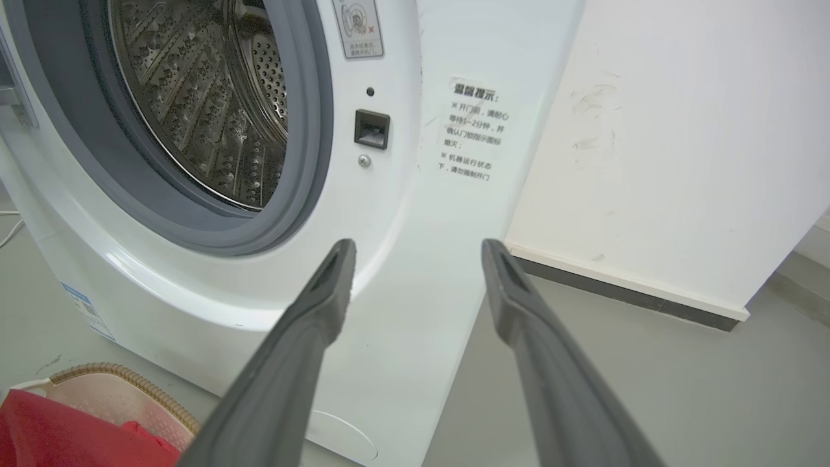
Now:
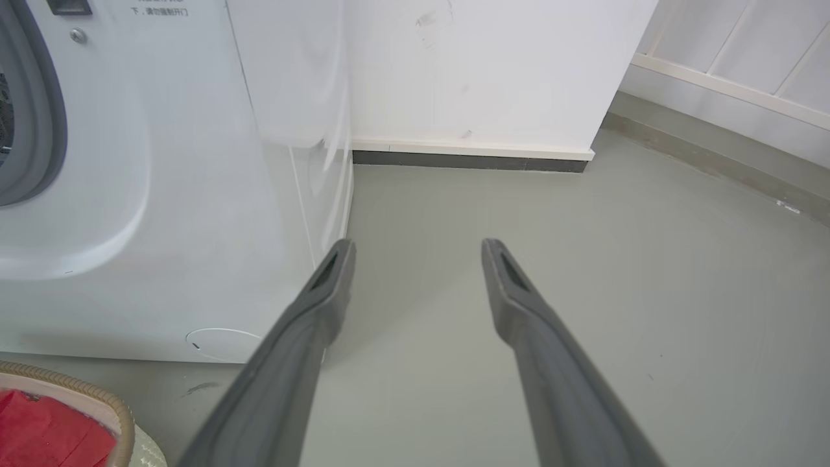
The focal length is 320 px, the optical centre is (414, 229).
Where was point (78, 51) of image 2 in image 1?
[357, 171]
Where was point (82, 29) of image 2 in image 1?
[370, 157]
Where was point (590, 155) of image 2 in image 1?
[743, 315]
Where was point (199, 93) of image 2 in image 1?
[457, 236]
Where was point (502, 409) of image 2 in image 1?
out of view
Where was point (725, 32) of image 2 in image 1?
out of view
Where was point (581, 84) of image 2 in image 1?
[746, 237]
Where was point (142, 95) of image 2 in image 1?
[403, 224]
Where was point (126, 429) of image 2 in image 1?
out of view
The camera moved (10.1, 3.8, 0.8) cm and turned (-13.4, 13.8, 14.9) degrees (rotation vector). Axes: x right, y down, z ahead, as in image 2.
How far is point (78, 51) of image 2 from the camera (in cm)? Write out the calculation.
Match in image 1: (357, 171)
Lens distortion: too large to triangulate
Depth ~ 18.2 cm
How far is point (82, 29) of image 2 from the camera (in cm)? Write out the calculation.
Match in image 1: (370, 157)
Lens distortion: too large to triangulate
Depth ~ 17.4 cm
